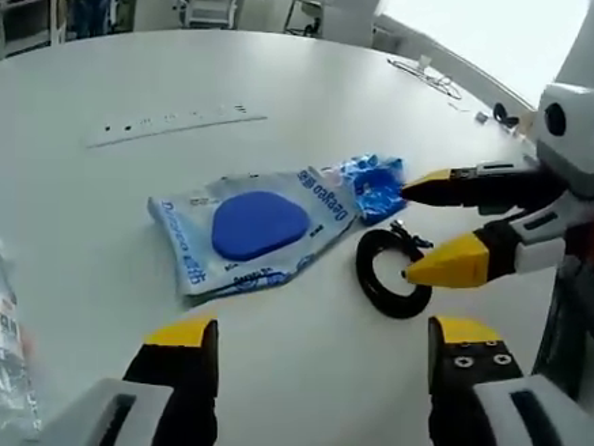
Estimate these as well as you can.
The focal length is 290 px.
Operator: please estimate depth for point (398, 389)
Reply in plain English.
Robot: Around 21.9 centimeters.
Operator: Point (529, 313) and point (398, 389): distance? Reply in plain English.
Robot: Close to 27.9 centimeters.
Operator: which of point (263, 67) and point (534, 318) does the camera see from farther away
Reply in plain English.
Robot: I'd go with point (263, 67).
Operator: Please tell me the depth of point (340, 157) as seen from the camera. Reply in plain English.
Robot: It's roughly 44.4 centimeters from the lens.
